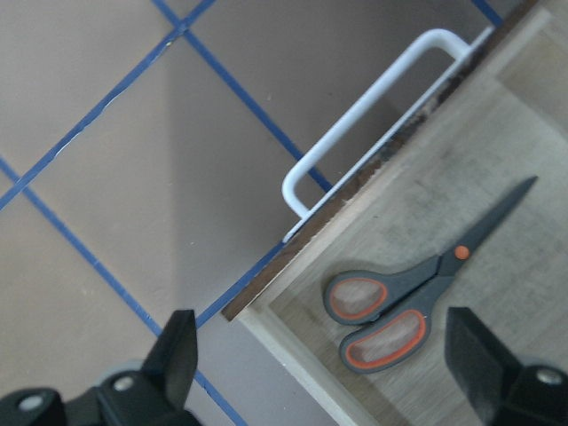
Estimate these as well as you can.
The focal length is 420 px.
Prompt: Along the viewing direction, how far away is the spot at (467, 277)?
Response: 0.299 m.

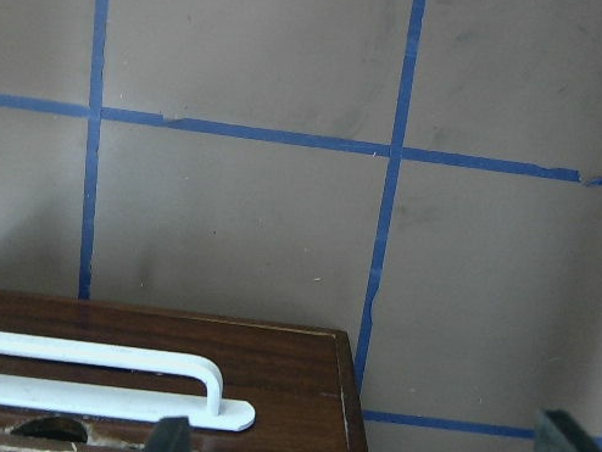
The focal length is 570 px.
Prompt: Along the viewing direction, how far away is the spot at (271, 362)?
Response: 0.412 m.

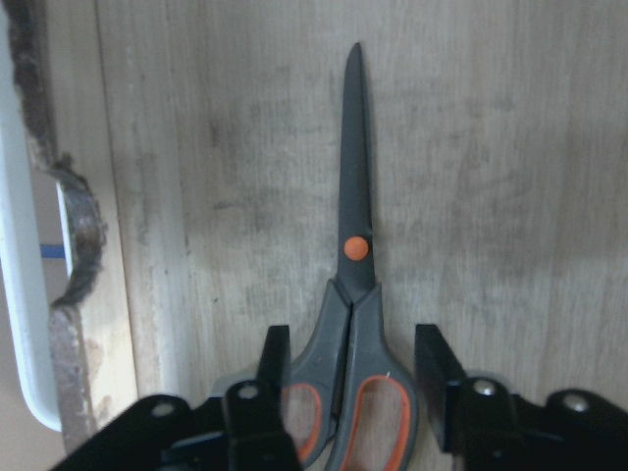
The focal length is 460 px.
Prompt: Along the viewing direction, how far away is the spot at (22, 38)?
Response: 0.118 m.

